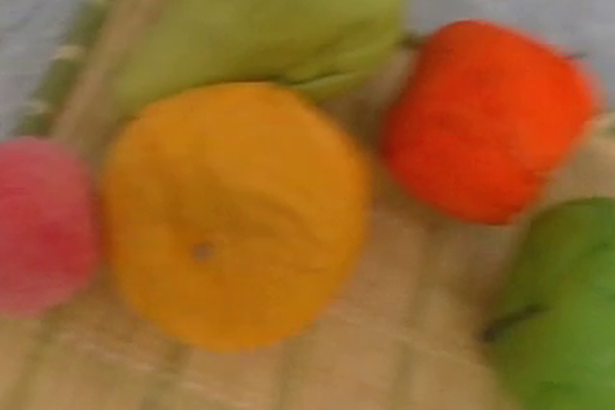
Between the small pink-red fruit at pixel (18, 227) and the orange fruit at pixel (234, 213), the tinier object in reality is the small pink-red fruit.
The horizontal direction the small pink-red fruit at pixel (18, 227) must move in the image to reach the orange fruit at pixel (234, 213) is right.
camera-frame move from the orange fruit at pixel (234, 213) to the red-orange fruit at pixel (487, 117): 67mm right, 26mm up and 37mm forward
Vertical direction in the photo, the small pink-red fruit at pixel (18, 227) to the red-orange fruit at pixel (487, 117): up.
